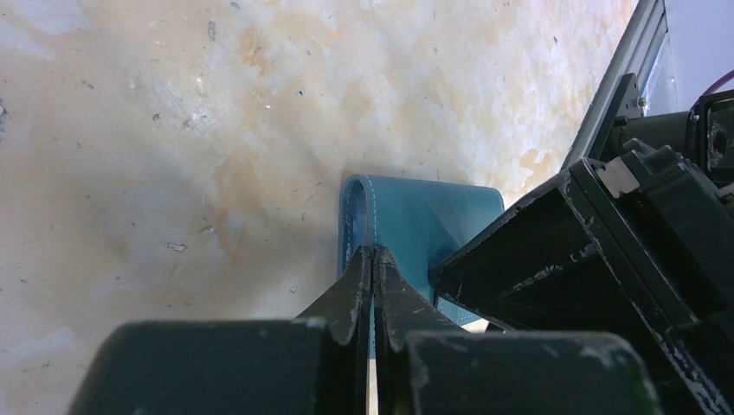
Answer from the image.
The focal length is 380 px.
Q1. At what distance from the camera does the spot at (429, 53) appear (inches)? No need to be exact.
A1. Maybe 8 in.

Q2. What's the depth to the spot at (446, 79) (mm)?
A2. Close to 206 mm.

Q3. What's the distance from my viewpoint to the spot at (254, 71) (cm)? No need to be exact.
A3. Maybe 13 cm.

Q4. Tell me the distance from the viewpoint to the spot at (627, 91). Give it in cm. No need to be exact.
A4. About 40 cm.

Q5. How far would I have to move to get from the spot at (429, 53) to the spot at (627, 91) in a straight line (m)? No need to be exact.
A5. Roughly 0.32 m.

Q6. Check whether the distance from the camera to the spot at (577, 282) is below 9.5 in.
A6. yes

